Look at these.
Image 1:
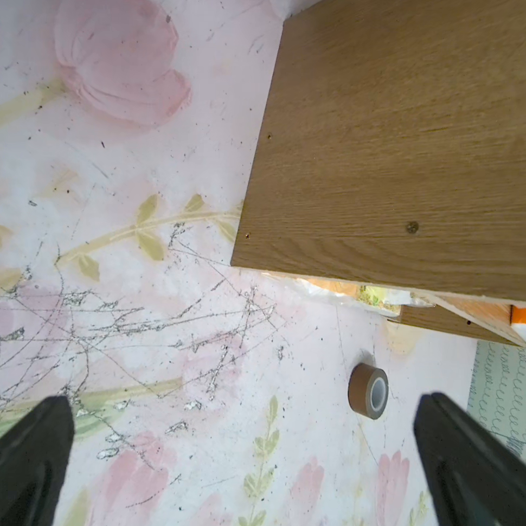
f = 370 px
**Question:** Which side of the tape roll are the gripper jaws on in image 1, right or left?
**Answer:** left

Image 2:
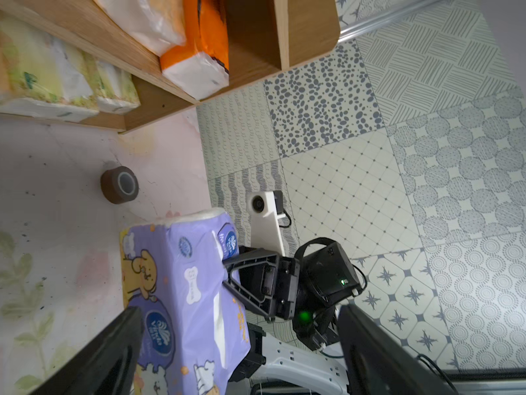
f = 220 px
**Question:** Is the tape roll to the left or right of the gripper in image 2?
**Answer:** left

